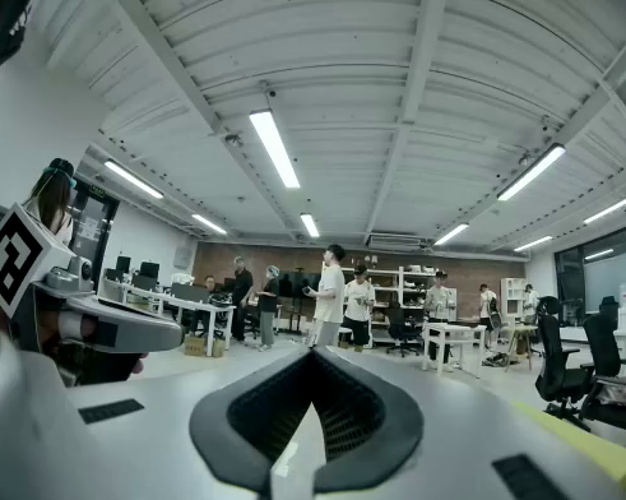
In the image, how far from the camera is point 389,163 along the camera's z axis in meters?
2.164

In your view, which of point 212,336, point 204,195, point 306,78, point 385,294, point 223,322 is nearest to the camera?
point 306,78

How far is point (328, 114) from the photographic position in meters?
1.799

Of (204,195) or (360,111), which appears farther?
(204,195)

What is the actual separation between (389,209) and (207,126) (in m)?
3.369

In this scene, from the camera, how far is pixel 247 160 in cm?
263.6

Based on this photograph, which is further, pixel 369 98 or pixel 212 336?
pixel 212 336

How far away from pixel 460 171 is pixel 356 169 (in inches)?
60.25

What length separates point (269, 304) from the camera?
3423 millimetres

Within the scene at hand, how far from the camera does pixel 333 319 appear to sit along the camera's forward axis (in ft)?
6.774

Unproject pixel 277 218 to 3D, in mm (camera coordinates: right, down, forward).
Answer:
(-785, -687, 4184)

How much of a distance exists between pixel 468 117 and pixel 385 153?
106.1 centimetres

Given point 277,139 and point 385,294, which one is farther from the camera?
point 385,294

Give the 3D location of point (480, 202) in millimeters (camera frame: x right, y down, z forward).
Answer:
(2999, -872, 2789)

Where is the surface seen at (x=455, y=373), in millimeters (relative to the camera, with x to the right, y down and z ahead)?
(2199, 1893, 2262)

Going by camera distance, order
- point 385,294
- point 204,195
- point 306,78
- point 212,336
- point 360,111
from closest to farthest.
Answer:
point 306,78, point 360,111, point 212,336, point 204,195, point 385,294

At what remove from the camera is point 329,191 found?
3352mm

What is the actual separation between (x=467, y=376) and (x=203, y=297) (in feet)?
13.509

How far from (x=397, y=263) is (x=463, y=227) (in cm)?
192.7

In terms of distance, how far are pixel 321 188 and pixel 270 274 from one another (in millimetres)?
1842

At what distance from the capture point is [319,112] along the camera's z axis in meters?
1.794

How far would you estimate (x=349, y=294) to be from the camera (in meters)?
2.846

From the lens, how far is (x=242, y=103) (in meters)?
1.695
